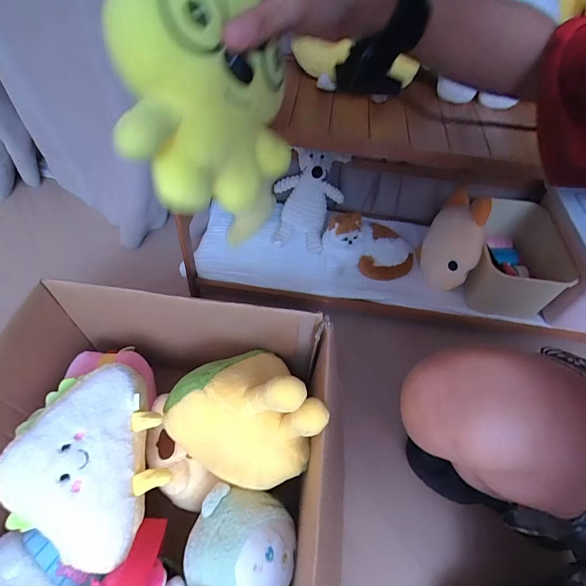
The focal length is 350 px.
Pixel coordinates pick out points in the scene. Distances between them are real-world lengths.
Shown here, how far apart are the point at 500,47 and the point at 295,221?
54.6cm

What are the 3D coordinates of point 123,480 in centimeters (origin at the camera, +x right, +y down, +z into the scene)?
(-19.5, 21.6, 40.6)

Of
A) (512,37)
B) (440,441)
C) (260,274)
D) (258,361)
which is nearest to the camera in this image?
(440,441)

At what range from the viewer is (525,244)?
2.831 ft

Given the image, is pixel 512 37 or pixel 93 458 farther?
pixel 93 458

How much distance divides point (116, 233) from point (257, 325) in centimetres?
57.0

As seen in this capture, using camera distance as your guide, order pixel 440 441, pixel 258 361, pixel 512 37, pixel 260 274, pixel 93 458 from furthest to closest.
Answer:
pixel 260 274
pixel 258 361
pixel 93 458
pixel 512 37
pixel 440 441

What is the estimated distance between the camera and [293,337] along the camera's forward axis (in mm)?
544

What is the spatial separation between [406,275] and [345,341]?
20.9 centimetres

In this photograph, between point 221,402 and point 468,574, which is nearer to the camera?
point 221,402

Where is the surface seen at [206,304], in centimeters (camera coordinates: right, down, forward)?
(-12.1, 1.6, 49.6)

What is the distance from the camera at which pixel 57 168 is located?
933 mm

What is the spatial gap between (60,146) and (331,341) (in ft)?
2.768

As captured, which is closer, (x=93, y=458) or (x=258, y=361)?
(x=93, y=458)

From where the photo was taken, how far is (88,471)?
15.20 inches

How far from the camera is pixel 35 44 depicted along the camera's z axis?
621 millimetres

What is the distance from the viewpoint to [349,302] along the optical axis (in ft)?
2.533

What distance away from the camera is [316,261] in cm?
83.2

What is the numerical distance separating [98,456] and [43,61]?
0.709 m

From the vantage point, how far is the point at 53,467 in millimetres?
380

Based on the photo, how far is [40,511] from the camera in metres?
0.376

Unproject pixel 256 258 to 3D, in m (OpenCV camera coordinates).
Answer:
(-0.085, -0.080, 0.816)

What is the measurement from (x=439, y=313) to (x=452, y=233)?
0.176 m
